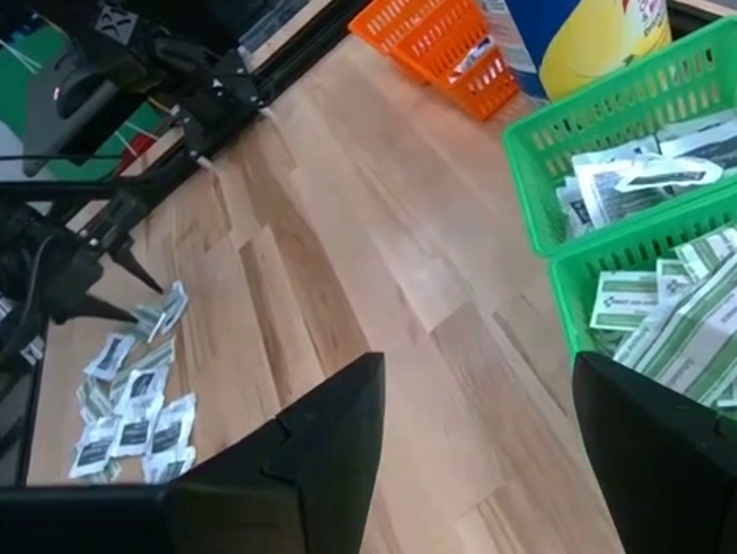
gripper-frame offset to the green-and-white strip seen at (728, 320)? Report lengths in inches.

It's 4.3 in right, 1.3 in down and 3.7 in forward in the gripper's frame.

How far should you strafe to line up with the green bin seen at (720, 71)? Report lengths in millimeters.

Maybe 163 mm right.

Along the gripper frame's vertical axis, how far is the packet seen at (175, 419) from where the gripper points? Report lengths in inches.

In the end effector's frame, the vertical correction needed to align with the packet seen at (175, 419) is 8.5 in down.

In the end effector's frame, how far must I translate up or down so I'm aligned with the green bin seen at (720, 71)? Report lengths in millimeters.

In the gripper's own frame, the vertical correction needed to align with the green bin seen at (720, 71) is 68 mm up.

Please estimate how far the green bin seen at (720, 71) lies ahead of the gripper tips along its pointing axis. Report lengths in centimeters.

24.2 cm forward.

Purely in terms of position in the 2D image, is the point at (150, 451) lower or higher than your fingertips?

The point at (150, 451) is lower in the 2D image.

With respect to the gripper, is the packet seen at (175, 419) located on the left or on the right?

The answer is left.

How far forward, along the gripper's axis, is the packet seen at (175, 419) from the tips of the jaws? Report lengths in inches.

Approximately 11.1 in.

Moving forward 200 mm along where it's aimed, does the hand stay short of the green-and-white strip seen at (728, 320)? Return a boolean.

false

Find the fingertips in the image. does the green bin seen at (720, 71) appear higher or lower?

The green bin seen at (720, 71) is higher in the image.

